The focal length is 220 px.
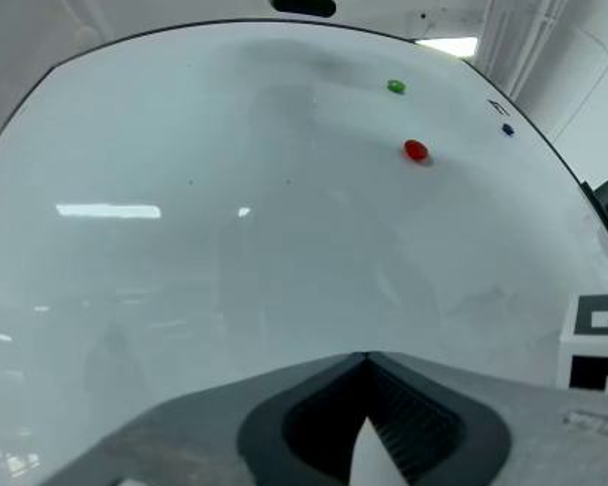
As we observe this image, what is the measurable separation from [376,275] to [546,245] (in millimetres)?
260

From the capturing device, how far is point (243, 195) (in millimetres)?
186

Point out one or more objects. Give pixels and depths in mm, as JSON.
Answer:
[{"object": "red magnet", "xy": [415, 149], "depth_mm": 216}]

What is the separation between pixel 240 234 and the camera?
0.17 m

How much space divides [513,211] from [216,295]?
336 millimetres

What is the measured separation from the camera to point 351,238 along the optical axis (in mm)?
175

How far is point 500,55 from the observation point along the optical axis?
152.4 cm

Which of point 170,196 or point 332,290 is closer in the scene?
point 332,290

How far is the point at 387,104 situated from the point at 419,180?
5.74 inches

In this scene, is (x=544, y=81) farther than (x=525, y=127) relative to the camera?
Yes

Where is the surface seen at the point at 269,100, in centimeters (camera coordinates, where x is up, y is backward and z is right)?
(17.1, -24.9, -4.8)

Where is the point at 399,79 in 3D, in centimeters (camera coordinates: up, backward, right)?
(29.8, -32.2, 15.7)

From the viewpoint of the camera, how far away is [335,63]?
31.8cm

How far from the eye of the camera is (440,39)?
121.7 centimetres

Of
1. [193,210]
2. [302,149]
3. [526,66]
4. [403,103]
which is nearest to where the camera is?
[193,210]

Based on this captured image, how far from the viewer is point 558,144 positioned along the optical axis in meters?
1.52

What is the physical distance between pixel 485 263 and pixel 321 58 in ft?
1.32

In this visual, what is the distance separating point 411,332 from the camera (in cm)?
14.4
